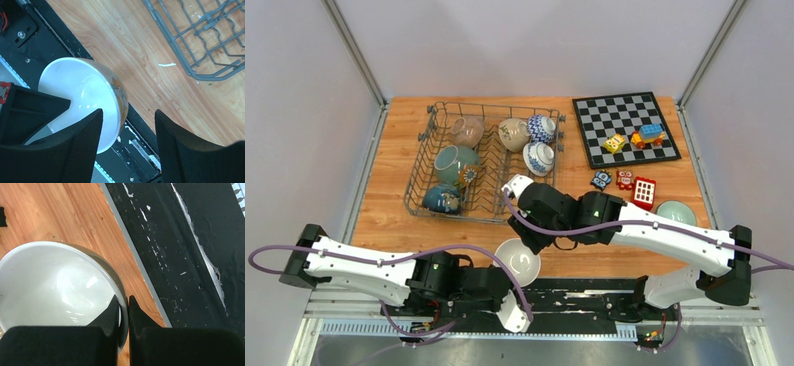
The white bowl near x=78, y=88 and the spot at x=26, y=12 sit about 22 cm from each other.
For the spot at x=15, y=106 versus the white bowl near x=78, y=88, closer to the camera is the spot at x=15, y=106.
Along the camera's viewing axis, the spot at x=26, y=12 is 33 cm out.
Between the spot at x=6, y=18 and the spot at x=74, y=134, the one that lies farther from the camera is the spot at x=6, y=18.
